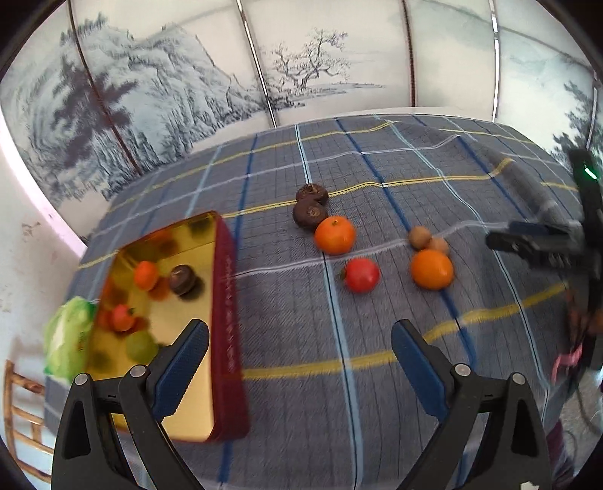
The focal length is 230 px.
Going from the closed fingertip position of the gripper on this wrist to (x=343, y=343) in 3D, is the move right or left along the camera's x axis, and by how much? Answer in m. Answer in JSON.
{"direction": "right", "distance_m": 0.036}

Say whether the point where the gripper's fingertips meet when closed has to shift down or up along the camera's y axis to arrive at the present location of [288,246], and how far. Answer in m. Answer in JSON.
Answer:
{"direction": "up", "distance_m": 0.046}

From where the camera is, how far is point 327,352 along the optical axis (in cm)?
17.9

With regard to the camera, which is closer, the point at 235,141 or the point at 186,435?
the point at 186,435

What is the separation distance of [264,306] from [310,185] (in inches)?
6.39

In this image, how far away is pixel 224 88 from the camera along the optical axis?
20.89 inches

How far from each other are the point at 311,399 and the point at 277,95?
74.7 cm

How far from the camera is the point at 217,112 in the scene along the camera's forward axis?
0.581 m

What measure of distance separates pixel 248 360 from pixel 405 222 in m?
0.223

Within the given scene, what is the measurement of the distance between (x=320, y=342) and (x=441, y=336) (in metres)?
0.100

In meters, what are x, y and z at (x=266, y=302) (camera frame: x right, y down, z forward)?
(-0.033, 0.045, 0.221)

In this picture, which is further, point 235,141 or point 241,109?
point 241,109

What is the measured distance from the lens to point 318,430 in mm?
139

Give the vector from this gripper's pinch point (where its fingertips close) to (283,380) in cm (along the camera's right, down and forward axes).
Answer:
(-1.4, 6.7, 4.0)

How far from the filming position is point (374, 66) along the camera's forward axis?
0.522 m

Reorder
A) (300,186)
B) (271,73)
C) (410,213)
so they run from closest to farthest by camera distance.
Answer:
(410,213) → (300,186) → (271,73)

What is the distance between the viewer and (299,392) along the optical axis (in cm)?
16.1

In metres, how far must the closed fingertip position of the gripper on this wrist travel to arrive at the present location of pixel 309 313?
0.077

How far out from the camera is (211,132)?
2.040 ft

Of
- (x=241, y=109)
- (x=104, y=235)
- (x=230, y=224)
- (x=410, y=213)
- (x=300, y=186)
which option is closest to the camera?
(x=410, y=213)

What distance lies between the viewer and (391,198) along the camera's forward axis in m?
0.281

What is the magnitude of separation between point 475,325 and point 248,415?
199 mm

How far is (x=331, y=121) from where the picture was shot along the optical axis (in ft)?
1.649

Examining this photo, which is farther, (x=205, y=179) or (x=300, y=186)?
(x=205, y=179)

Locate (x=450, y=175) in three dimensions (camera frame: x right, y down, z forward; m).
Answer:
(0.236, -0.126, 0.294)

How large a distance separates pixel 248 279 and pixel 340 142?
328mm

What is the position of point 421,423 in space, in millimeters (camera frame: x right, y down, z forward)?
(91, 125, 123)
